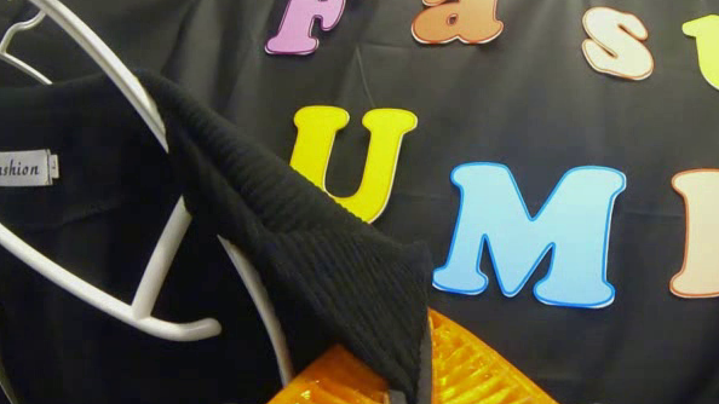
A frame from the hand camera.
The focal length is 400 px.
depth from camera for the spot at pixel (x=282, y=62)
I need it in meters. 0.969m
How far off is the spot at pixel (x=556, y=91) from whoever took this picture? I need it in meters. 0.691m
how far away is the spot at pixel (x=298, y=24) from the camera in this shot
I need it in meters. 0.977m
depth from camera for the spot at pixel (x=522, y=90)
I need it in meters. 0.721m
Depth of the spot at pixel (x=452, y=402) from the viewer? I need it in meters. 0.085m
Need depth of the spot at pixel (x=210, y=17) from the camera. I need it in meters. 1.077m
